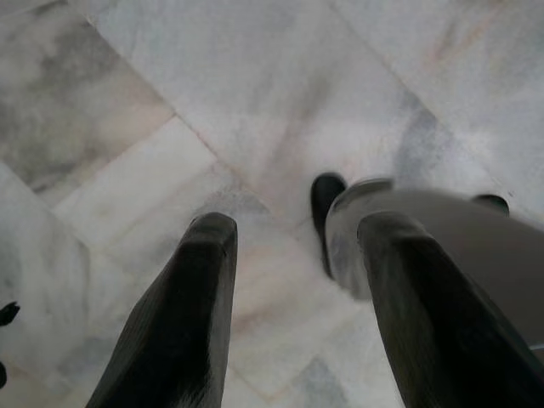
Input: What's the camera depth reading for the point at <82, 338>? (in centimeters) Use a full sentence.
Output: The point at <82, 338> lies at roughly 68.5 centimeters from the camera.
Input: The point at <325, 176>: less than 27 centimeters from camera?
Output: no
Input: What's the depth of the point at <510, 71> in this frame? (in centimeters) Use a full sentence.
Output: The point at <510, 71> has a depth from the camera of 58.0 centimeters.
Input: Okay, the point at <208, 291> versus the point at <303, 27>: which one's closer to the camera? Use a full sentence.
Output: Between the point at <208, 291> and the point at <303, 27>, the one closer to the camera is the point at <208, 291>.
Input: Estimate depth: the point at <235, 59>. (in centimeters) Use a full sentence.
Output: From the viewpoint of this photo, the point at <235, 59> is 60.2 centimeters away.
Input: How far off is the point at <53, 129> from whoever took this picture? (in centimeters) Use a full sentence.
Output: The point at <53, 129> appears at a camera distance of 64.1 centimeters.
